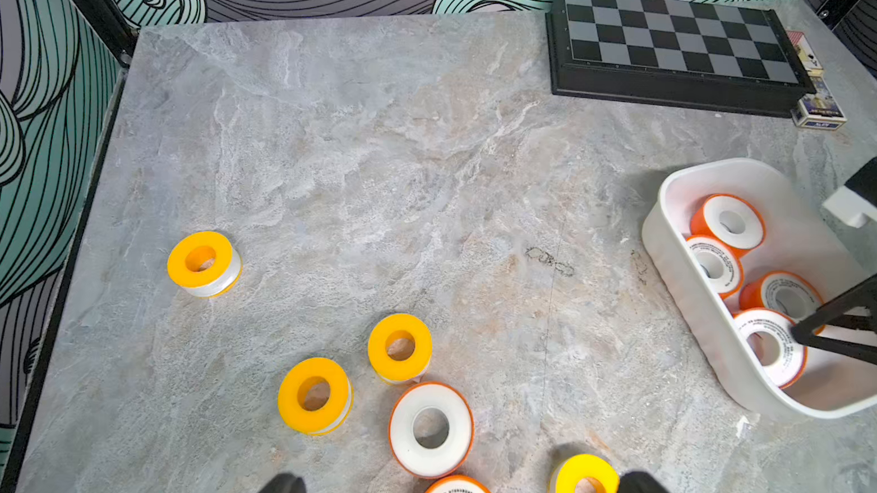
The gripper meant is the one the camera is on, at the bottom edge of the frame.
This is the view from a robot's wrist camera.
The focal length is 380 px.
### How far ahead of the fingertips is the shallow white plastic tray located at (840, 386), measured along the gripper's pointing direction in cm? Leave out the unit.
20.5

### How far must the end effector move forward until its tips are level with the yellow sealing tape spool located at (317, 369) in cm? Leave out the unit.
20.1

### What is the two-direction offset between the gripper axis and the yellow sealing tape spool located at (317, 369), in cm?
left by 12.9 / down by 13.8

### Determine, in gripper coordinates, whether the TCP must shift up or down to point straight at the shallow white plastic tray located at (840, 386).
down

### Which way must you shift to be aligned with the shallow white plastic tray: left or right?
right

